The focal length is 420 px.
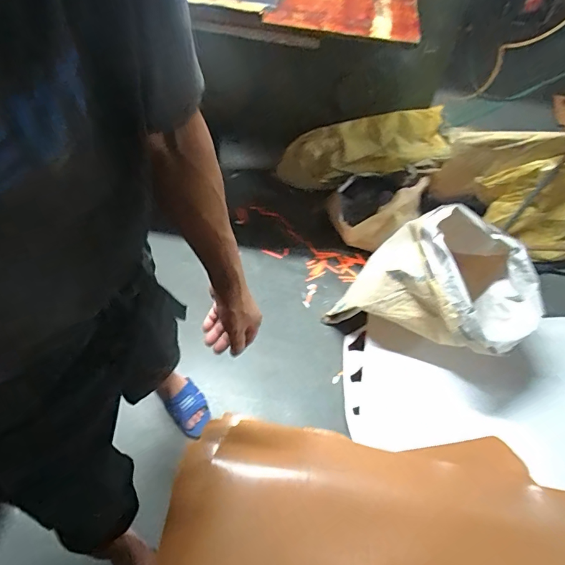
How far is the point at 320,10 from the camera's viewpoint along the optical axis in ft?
3.327

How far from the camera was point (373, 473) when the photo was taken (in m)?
0.780

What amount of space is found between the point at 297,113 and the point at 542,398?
4.596 feet

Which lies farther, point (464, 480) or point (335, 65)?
point (335, 65)

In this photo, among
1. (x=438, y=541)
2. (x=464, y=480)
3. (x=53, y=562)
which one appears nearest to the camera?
(x=438, y=541)

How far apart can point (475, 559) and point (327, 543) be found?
23.8 cm

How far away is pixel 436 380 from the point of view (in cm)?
122.7

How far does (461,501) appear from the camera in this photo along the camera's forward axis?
2.450ft

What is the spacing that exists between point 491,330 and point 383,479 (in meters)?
0.620

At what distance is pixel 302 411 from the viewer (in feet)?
4.347

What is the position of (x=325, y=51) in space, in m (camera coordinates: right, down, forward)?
(0.171, -0.909, 1.660)

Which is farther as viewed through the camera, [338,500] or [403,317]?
[403,317]

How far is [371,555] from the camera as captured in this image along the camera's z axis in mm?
697

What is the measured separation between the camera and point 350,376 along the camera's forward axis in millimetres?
1291

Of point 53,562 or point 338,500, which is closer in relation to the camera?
point 338,500

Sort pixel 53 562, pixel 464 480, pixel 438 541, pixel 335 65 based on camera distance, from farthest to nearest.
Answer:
pixel 335 65 → pixel 53 562 → pixel 464 480 → pixel 438 541

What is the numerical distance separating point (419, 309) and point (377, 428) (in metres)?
0.351

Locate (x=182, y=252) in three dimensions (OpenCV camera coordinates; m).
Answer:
(-0.334, -0.099, 1.409)

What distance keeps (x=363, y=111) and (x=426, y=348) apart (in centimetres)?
96.0

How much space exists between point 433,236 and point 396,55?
34.44 inches

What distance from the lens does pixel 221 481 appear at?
0.772 meters

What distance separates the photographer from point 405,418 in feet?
3.904

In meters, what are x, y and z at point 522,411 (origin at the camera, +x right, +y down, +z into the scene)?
(0.680, 0.365, 1.197)
